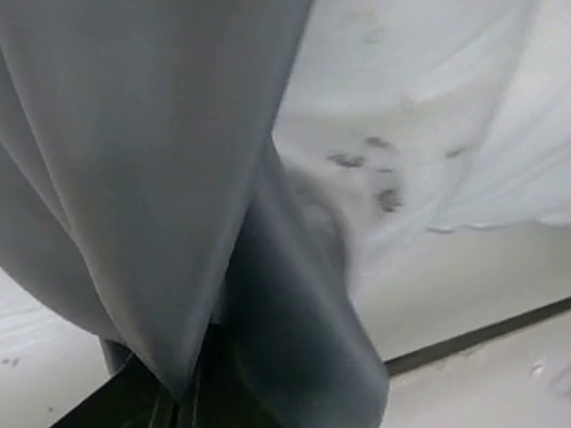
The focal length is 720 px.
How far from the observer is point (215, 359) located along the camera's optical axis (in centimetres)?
11.5

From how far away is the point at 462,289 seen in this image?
0.529m

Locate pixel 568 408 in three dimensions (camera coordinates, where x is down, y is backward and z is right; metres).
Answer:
(0.160, -0.602, 0.230)

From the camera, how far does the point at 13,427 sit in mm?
407

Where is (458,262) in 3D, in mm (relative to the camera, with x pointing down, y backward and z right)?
(35, -522, 121)

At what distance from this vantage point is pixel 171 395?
0.321 ft

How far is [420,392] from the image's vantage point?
1.742ft

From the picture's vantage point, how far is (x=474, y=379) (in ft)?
1.807

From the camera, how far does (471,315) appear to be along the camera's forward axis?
0.539 m

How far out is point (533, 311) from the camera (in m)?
0.565

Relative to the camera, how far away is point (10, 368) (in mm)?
399
